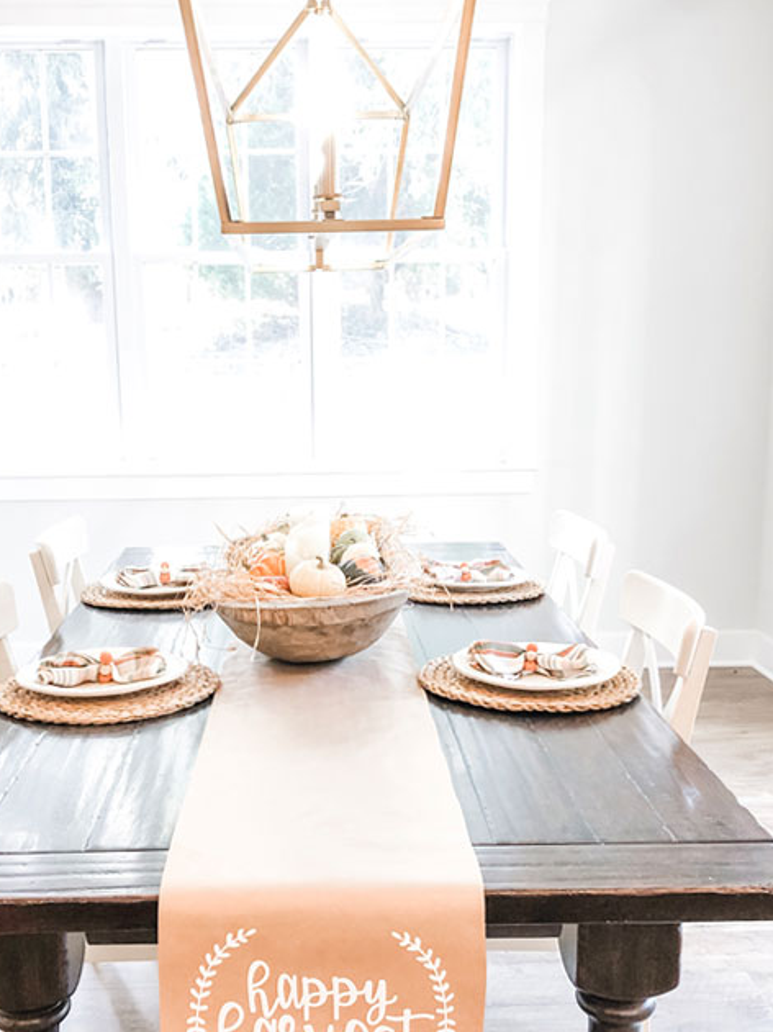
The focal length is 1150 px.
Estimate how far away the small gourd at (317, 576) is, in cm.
188.2
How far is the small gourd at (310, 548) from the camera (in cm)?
191.4
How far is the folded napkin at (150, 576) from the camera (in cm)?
259.4
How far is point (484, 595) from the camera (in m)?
2.490
